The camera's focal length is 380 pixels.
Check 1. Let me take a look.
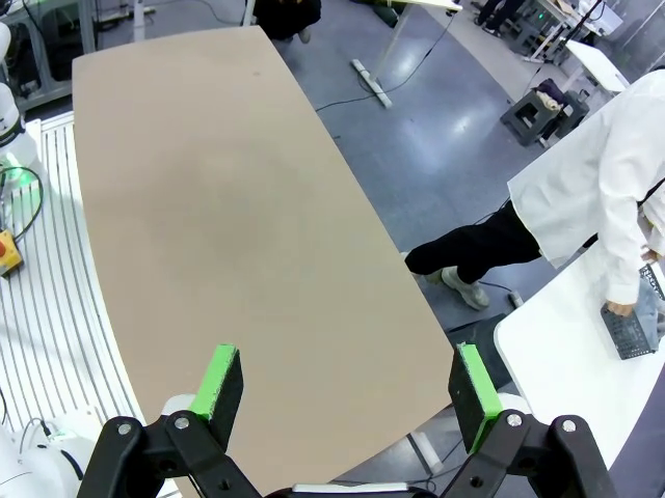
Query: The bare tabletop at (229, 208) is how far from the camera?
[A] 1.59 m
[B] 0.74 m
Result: [B] 0.74 m
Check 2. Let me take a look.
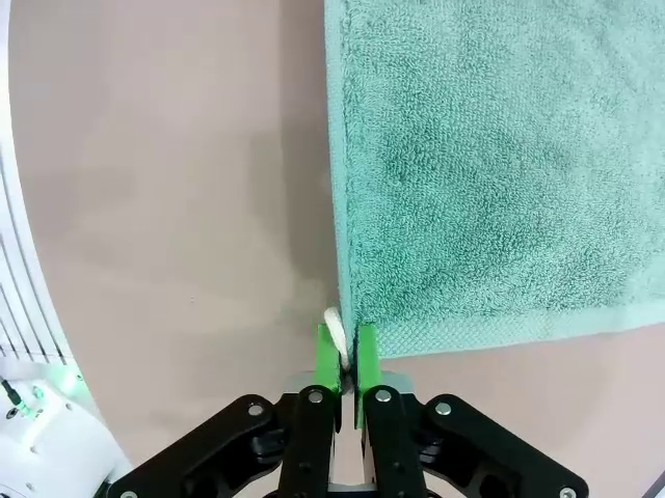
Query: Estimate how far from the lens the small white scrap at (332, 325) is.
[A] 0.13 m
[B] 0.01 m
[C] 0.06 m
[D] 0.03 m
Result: [A] 0.13 m
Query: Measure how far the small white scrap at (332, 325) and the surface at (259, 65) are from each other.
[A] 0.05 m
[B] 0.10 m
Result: [B] 0.10 m
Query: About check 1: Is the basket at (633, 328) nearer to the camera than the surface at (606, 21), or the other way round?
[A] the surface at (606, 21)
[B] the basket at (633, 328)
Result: [B] the basket at (633, 328)
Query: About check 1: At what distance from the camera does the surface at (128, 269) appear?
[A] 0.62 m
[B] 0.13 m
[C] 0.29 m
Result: [A] 0.62 m
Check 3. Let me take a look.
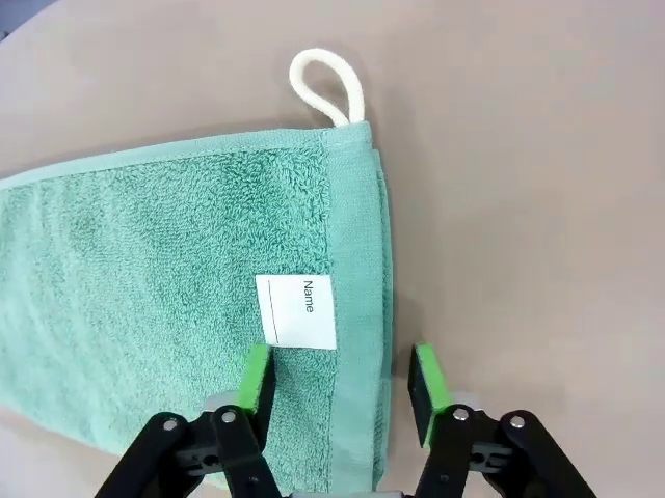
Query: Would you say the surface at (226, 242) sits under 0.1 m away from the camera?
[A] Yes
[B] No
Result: [B] No
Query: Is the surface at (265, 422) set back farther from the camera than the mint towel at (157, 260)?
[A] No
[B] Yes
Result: [A] No
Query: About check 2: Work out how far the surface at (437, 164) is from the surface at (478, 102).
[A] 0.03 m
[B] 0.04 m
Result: [A] 0.03 m
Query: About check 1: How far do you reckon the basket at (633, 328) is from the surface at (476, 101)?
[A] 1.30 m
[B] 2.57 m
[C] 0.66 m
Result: [B] 2.57 m
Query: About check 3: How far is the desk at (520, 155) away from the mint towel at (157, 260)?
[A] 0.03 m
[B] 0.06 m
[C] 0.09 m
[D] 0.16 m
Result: [D] 0.16 m
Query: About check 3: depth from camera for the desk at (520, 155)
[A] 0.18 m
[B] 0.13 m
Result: [B] 0.13 m
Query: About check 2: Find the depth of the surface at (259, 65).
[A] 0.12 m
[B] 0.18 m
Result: [A] 0.12 m
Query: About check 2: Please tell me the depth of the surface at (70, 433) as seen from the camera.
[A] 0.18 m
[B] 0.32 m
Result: [B] 0.32 m
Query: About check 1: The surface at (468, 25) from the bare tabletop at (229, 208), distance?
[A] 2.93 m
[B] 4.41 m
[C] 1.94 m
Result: [B] 4.41 m
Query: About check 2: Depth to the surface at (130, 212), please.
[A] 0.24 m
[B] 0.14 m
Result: [B] 0.14 m
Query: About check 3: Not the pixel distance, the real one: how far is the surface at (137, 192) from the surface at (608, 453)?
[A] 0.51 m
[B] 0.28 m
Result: [B] 0.28 m
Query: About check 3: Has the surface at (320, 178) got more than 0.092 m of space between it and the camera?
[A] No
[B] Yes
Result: [B] Yes
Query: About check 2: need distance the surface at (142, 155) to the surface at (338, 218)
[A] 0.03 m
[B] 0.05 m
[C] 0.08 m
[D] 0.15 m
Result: [C] 0.08 m
